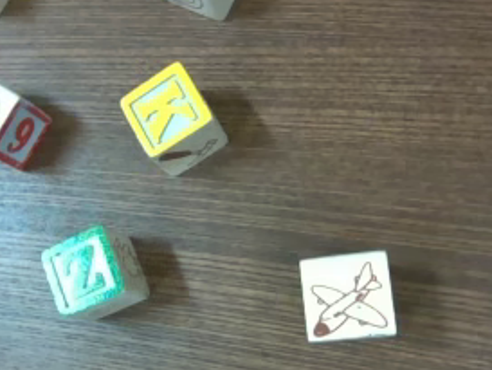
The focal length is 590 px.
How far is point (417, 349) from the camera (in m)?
0.22
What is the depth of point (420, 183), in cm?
23.0
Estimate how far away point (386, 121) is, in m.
0.24
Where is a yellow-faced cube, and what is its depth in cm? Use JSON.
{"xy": [172, 118], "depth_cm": 22.9}
